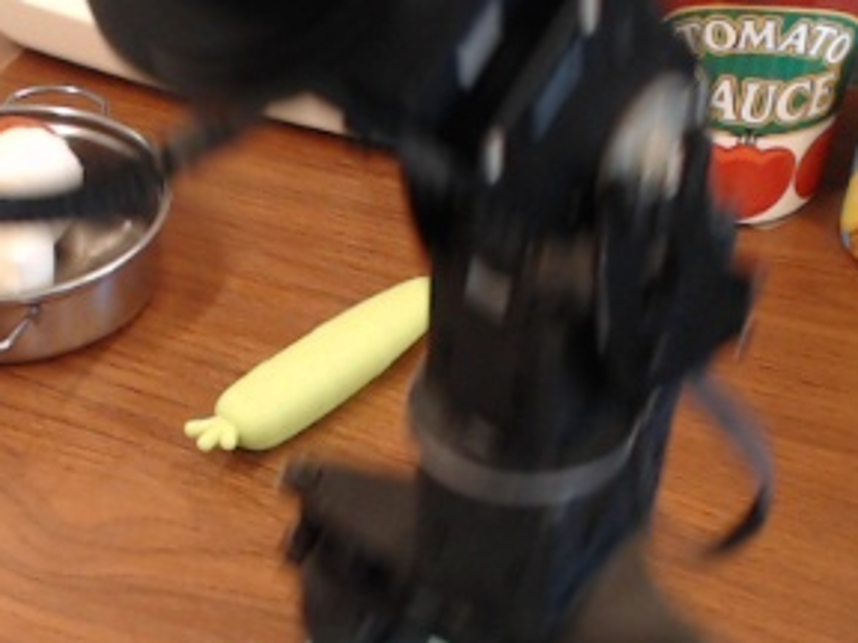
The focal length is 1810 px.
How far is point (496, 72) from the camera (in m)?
0.233
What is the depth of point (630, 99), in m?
0.247
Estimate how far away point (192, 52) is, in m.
0.196
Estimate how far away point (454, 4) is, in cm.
21.9
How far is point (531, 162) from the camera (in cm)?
23.9
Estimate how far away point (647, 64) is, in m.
0.246
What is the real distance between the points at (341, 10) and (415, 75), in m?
0.031
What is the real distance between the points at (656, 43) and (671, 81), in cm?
0.8
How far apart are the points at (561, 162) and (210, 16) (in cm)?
6.6
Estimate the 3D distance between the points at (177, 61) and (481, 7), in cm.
4.1
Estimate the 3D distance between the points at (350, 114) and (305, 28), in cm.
2.8
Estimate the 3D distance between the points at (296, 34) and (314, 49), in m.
0.007
